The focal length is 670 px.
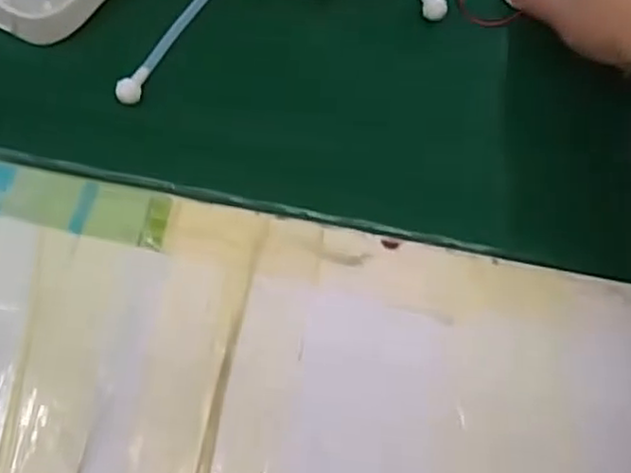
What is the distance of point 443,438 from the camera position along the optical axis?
30.5 centimetres

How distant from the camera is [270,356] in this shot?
0.994 ft

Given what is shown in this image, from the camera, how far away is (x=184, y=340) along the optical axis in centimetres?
29.8

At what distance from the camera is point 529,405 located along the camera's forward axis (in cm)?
31.3

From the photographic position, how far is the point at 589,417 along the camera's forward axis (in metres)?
0.314

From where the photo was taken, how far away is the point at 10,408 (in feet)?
0.902

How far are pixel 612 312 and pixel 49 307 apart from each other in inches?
9.71

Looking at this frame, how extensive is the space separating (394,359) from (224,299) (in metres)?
0.077

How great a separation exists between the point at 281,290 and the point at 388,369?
5.5 cm

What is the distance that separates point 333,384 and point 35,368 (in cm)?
12.6

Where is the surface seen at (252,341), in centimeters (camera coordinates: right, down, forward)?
(-2.9, 4.4, 30.3)

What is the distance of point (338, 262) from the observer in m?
0.322

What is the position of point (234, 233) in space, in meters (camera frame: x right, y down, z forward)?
(-0.040, -0.002, 0.321)

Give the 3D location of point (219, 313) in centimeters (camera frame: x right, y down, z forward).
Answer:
(-4.4, 3.3, 30.5)

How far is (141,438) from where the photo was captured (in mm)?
281

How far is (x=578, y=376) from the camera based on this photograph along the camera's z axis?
318 mm

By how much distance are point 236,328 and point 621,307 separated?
16.9cm

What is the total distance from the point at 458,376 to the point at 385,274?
0.050 m
